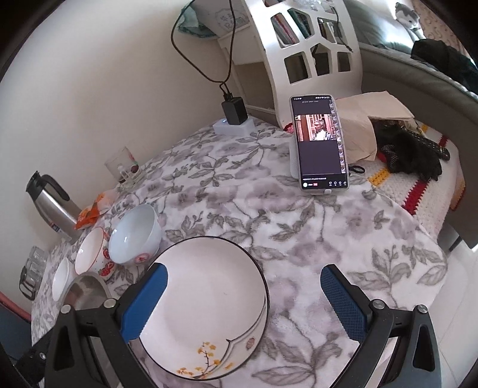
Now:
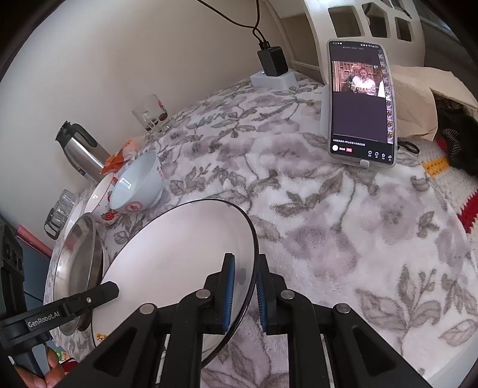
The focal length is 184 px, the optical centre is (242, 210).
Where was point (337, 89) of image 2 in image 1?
[301, 139]
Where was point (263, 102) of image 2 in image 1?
[231, 151]
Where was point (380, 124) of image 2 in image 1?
[335, 160]
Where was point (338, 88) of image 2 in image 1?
[302, 138]
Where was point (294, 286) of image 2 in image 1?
[306, 284]
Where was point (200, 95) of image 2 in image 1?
[163, 145]
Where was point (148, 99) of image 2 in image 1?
[121, 151]
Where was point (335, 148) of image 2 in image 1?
[305, 185]
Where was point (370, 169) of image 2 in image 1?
[332, 194]
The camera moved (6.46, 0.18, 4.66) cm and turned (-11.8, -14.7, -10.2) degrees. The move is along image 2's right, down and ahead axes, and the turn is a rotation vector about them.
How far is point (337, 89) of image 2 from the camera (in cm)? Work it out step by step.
In image 1: (301, 139)
Lens distortion: too large to triangulate
Depth by eye ≈ 14.8 cm
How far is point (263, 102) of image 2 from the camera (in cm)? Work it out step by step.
In image 1: (231, 151)
Lens distortion: too large to triangulate
Depth by eye ≈ 31.4 cm
